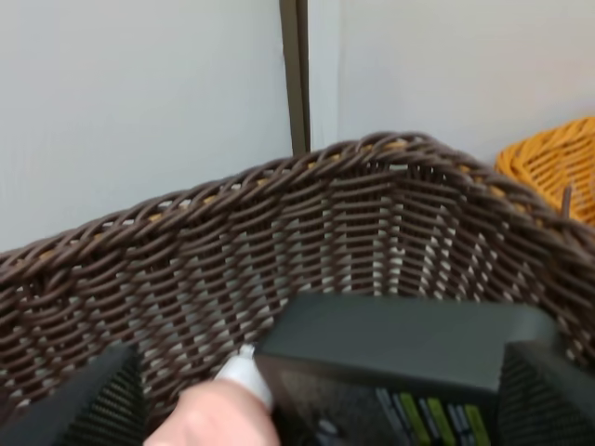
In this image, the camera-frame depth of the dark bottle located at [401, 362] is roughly 17 cm.
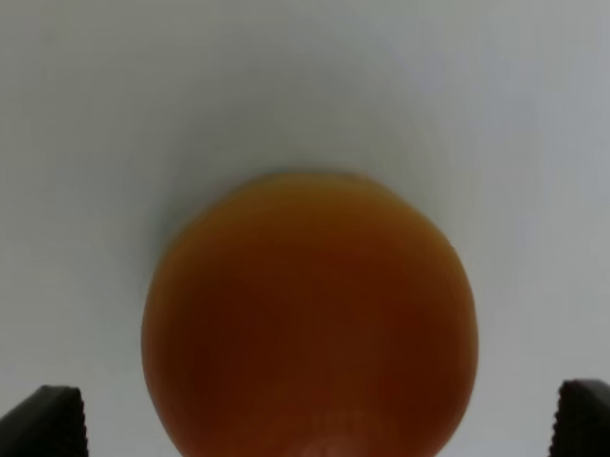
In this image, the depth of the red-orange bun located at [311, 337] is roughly 13 cm.
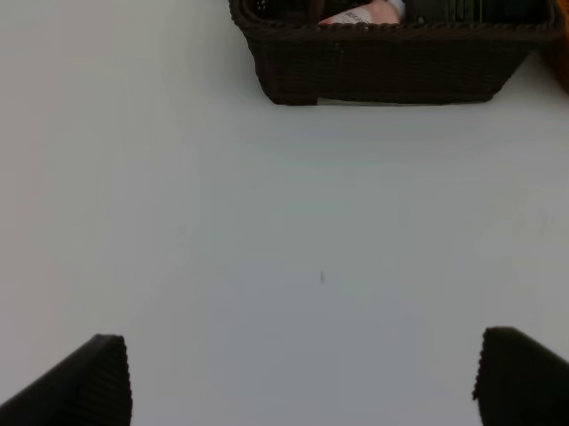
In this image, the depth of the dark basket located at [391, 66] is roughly 49 cm.
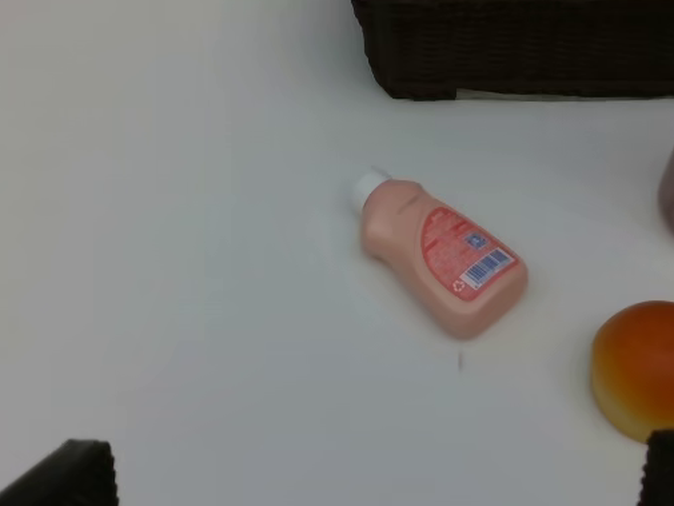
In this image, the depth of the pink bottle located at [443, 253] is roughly 42 cm.
